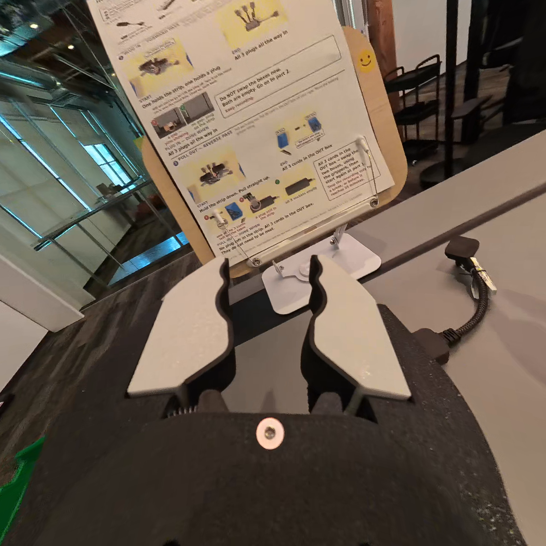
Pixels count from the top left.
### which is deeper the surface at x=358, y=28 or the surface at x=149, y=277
The surface at x=358, y=28

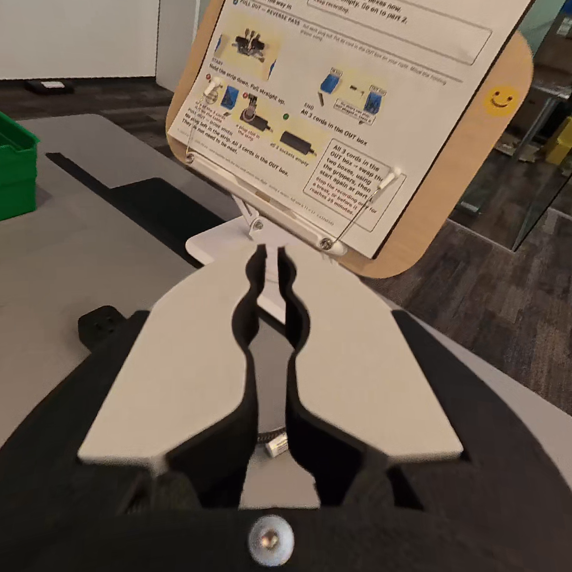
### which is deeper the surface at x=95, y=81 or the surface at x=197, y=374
The surface at x=95, y=81

